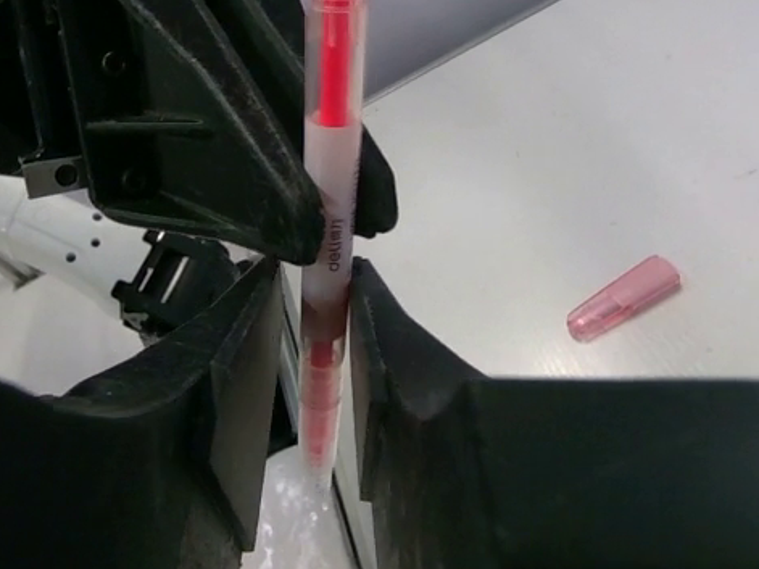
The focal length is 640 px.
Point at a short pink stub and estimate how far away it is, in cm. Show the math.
Position in the image: (622, 297)
Edge pixels: (571, 335), (674, 267)
Span in pixels = √((674 − 571)² + (335 − 267)²) = 123 px
True span ≈ 8.7 cm
Distance from the camera = focal length × true span / span in pixels = 640 × 8.7 / 123 = 45.3 cm
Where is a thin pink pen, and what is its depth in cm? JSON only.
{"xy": [335, 52], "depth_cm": 10.6}
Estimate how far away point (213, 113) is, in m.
0.130
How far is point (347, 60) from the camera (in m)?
0.107
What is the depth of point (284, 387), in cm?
51.3
